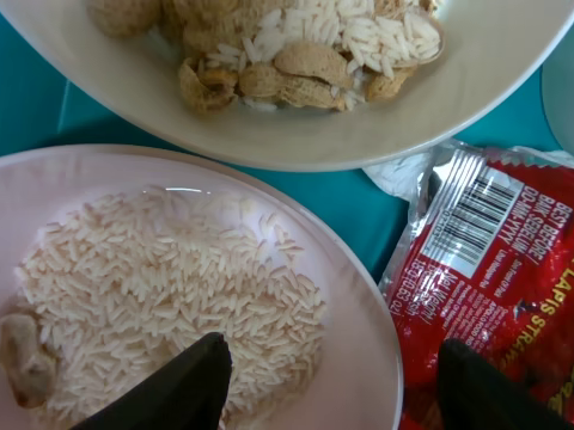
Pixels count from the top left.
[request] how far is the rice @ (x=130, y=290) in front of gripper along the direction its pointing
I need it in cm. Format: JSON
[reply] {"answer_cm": 2}
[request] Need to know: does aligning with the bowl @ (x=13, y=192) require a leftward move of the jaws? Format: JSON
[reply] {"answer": true}
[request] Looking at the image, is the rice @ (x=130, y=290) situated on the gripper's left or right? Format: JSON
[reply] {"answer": "left"}
